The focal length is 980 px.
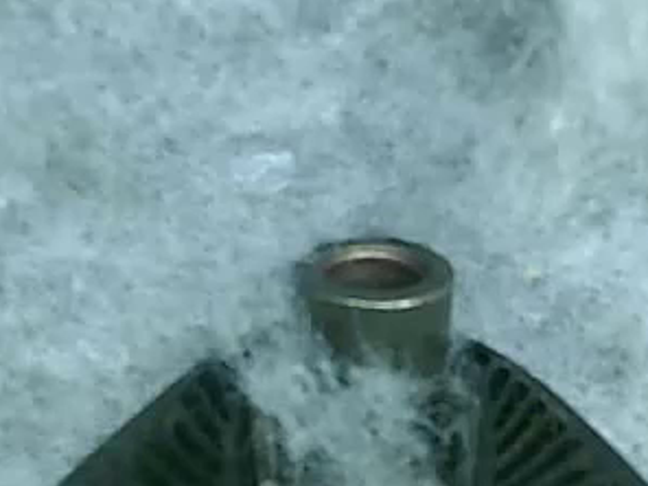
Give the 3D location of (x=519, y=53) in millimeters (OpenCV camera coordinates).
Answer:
(20, -20, 100)

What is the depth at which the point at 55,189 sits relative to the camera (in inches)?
4.50

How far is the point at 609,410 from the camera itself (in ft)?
0.378

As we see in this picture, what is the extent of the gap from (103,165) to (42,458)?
0.138 feet

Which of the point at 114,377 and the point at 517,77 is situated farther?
the point at 114,377

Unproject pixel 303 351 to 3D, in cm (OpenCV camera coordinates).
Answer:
(-0.2, 1.2, 10.9)

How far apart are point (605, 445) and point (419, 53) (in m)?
0.045

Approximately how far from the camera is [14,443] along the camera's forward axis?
0.131m

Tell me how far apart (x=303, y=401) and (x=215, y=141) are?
30 mm

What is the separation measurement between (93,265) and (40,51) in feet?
0.083

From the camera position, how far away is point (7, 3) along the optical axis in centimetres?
10.6

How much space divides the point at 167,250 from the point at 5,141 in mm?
21

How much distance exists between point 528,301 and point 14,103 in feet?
0.199

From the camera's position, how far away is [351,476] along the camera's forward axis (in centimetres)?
11.0

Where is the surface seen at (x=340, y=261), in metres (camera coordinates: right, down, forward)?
(0.002, 0.002, 0.110)

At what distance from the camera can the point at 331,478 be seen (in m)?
0.111

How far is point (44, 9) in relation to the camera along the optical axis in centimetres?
10.6

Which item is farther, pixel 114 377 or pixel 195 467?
pixel 114 377

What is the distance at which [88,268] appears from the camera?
0.118 metres

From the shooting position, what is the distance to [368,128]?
0.346ft

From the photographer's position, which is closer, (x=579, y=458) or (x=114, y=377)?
(x=579, y=458)
